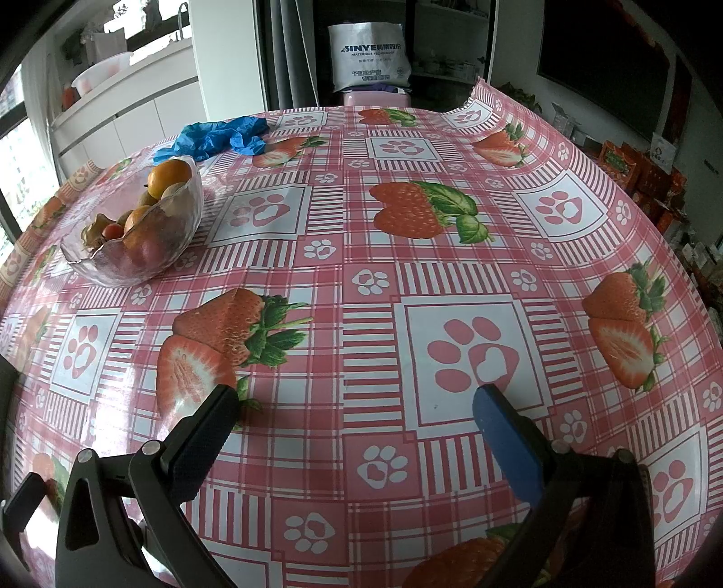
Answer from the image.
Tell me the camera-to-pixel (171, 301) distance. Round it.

0.15 m

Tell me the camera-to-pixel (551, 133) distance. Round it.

0.18 m

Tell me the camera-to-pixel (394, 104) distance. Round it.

0.90 m

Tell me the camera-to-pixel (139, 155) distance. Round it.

0.35 m

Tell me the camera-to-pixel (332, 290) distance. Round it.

0.15 m

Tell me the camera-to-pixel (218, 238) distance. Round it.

0.18 m

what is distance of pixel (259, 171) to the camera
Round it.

0.24 m

